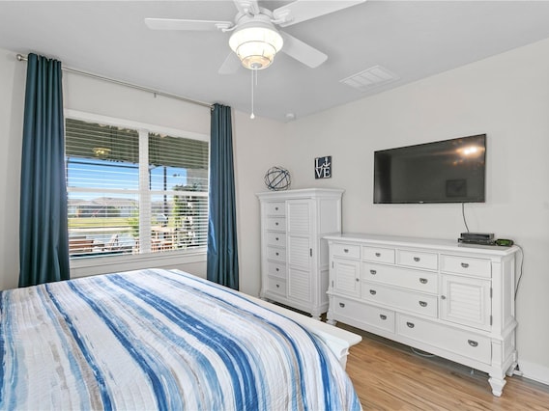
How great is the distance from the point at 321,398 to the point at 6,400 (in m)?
1.06

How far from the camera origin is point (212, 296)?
5.76ft

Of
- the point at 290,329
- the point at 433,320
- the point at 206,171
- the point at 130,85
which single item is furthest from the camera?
the point at 206,171

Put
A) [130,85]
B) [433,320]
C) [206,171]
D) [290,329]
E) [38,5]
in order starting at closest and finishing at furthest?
[290,329]
[38,5]
[433,320]
[130,85]
[206,171]

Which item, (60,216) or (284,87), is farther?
(284,87)

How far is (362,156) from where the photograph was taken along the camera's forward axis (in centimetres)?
347

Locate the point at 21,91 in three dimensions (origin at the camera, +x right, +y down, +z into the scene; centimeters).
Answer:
(-209, -94, 248)

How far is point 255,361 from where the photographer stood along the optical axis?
1141 millimetres

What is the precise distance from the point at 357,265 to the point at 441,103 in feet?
5.56

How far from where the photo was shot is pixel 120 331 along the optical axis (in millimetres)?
1302

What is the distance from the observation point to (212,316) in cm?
144

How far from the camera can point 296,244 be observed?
3.58 meters

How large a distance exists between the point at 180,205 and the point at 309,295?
5.86 ft

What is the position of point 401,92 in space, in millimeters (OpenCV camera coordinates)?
(1282, -1148, 3118)

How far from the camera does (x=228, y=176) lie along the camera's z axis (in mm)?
3650

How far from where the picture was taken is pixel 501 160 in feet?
8.20

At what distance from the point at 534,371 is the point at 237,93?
3.52 meters

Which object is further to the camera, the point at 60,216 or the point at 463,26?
the point at 60,216

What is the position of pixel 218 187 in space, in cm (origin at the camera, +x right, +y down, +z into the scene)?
(-65, -21, 356)

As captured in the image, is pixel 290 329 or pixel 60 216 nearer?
pixel 290 329

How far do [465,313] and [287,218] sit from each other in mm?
1970

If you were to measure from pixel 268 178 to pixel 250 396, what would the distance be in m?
3.28

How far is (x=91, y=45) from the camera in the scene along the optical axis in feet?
7.66
